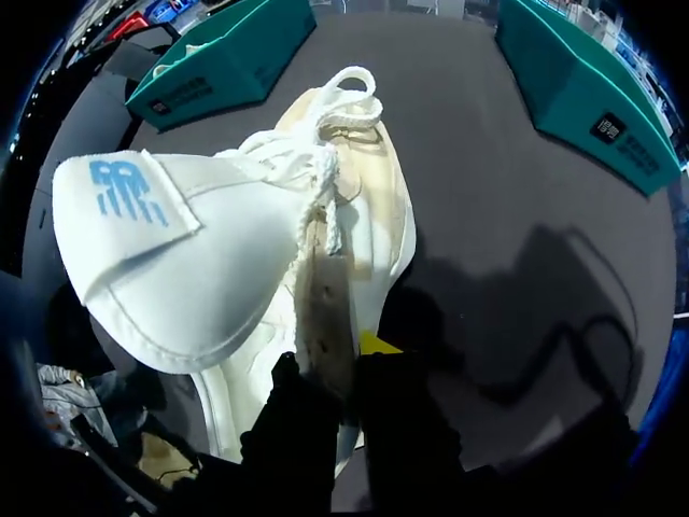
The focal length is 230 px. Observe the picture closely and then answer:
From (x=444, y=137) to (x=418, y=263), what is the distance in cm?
14.9

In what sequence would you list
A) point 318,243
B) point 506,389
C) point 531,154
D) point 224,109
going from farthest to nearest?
point 224,109 > point 531,154 > point 506,389 > point 318,243

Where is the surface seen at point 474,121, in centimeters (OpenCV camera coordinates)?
(15.4, -15.7, 22.0)

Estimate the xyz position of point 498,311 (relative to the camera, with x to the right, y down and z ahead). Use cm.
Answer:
(14.3, 6.1, 17.8)

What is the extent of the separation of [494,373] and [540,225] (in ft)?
0.531

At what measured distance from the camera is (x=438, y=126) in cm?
22.7

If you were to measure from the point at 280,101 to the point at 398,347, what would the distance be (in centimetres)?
36.0

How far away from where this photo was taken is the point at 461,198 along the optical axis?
8.15 inches

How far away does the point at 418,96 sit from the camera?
0.791 ft

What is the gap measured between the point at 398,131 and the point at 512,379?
0.300 m

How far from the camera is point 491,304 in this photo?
182 mm

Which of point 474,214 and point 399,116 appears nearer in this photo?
point 474,214

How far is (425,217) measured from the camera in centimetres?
21.1

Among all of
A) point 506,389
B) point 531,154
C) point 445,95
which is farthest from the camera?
point 445,95

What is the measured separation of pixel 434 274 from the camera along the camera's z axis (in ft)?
0.653

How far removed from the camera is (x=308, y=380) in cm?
7.3

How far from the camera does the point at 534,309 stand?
0.555 feet

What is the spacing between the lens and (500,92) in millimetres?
221

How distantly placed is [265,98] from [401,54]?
234mm

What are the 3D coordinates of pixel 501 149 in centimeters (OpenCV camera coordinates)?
(17.8, -11.6, 20.7)

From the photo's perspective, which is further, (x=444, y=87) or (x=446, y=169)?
(x=444, y=87)

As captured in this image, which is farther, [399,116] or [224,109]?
[224,109]

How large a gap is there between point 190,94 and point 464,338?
0.532 m
